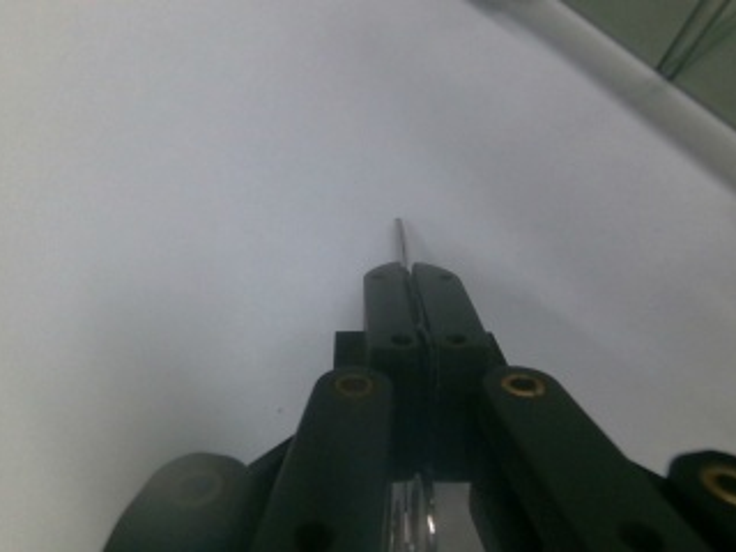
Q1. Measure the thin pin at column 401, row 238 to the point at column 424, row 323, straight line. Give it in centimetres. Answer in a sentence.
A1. The distance separating the thin pin at column 401, row 238 and the point at column 424, row 323 is roughly 4.5 cm.

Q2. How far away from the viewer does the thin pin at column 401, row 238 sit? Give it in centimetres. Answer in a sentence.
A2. The range from the camera to the thin pin at column 401, row 238 is 12.6 cm.

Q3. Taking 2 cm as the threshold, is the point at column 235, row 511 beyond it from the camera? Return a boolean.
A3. true

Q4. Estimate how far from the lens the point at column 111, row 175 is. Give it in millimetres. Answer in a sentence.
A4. The point at column 111, row 175 lies at roughly 141 mm from the camera.

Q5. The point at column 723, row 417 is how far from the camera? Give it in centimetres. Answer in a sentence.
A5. The distance from the camera to the point at column 723, row 417 is 10.6 cm.

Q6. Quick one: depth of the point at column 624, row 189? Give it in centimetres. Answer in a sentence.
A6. The point at column 624, row 189 appears at a camera distance of 12.5 cm.

